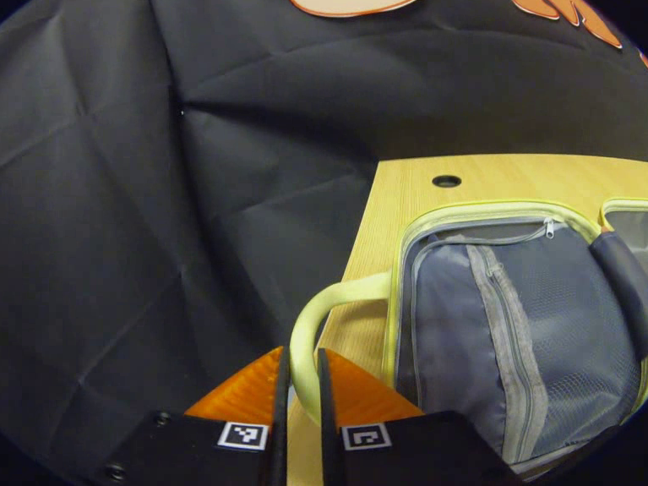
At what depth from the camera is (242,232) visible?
0.68m

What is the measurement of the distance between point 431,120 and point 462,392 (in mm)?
562

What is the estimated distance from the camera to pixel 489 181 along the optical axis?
18.16 inches

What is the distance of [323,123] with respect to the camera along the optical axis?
1.789ft

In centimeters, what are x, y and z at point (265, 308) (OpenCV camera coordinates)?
(-18.2, 23.5, 81.8)

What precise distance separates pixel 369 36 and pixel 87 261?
696 millimetres

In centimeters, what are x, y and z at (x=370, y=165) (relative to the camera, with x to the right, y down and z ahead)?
(11.3, -20.9, 61.4)

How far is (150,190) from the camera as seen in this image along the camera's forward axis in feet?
1.50

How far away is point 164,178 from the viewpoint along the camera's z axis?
0.48m

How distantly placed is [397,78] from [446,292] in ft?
1.56

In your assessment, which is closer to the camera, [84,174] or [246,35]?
[84,174]

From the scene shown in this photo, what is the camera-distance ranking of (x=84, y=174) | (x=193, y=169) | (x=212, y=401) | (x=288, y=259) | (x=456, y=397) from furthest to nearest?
(x=288, y=259)
(x=193, y=169)
(x=84, y=174)
(x=456, y=397)
(x=212, y=401)

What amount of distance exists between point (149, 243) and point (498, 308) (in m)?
0.57

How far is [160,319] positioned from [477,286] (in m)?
0.57

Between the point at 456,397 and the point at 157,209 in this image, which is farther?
the point at 157,209

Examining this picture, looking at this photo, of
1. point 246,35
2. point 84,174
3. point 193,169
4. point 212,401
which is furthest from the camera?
point 193,169

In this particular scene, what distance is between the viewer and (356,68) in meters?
0.43

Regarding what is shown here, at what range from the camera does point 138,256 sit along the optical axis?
44.0cm

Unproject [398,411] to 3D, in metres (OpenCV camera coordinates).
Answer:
(0.030, 0.073, 0.082)

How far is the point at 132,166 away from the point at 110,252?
0.632 ft

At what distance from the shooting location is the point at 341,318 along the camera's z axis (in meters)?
0.24

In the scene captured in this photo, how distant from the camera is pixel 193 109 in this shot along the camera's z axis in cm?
49.0

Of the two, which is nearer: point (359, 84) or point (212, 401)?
point (212, 401)
